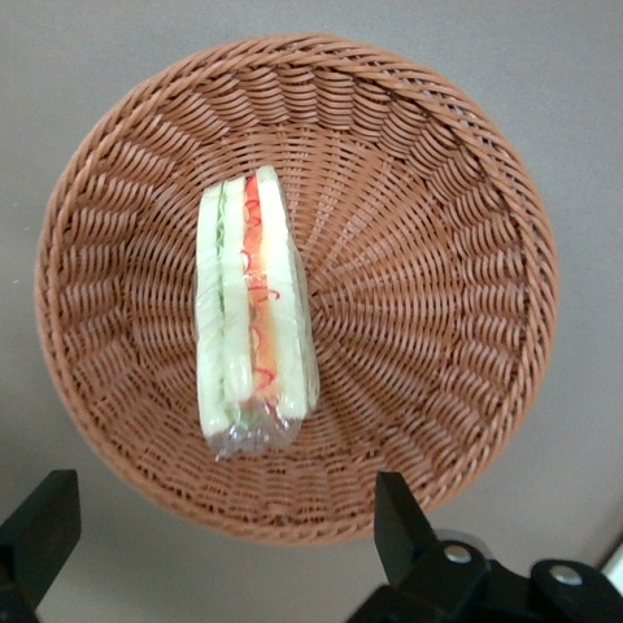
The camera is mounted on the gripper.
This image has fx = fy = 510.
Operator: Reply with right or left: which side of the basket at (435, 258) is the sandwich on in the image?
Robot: left
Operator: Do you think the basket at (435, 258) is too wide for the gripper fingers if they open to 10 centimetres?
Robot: yes
